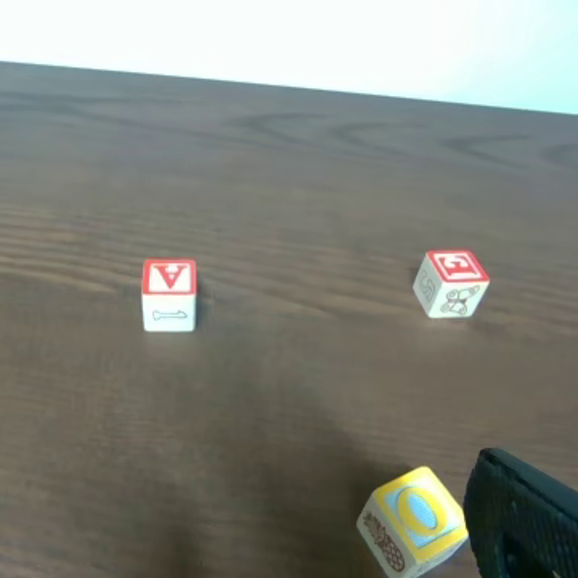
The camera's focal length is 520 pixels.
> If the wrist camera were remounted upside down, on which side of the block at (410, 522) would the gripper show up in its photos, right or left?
right
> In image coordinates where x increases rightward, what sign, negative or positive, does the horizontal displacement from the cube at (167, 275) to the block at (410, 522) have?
positive
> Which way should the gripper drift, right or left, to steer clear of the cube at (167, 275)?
right
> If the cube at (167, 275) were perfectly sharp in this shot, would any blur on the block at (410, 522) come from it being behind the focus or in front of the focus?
in front of the focus
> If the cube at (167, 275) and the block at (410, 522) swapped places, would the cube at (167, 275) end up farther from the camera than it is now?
no
